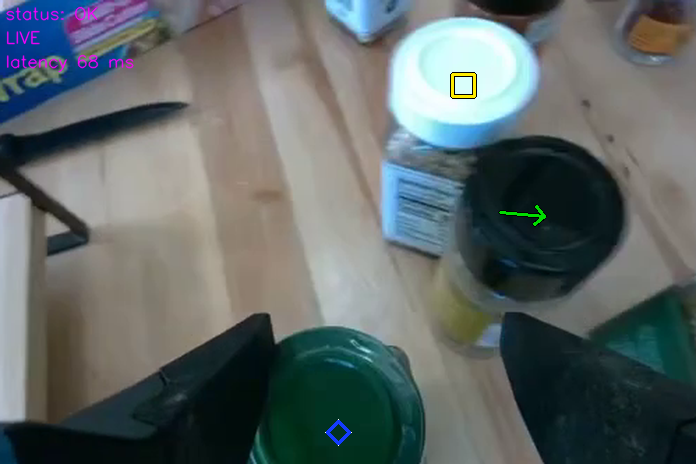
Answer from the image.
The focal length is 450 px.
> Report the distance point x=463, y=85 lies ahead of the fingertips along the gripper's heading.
5.1 cm.
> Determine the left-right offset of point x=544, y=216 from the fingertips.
Just about 4.5 cm right.
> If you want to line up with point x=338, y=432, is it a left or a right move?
left
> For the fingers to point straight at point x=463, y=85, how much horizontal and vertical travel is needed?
You'd go 2.7 cm right and 5.7 cm up.
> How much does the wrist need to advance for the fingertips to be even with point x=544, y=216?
Something like 2.2 cm.
